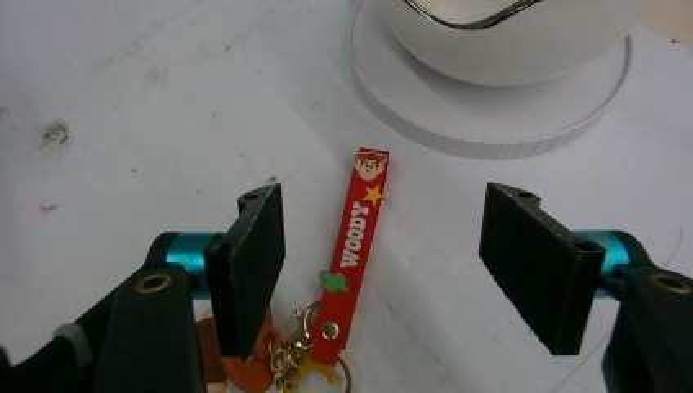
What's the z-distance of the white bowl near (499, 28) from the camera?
around 13.8 centimetres

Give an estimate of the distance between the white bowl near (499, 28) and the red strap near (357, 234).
around 10.7 centimetres

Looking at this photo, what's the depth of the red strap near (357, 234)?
around 17.5 centimetres

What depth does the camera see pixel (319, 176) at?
around 19.9 centimetres

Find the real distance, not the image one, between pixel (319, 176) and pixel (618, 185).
around 15.7 centimetres

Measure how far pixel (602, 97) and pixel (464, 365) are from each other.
around 15.9 centimetres

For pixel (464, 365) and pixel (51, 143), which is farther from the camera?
pixel (51, 143)

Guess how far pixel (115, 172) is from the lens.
around 21.5 centimetres

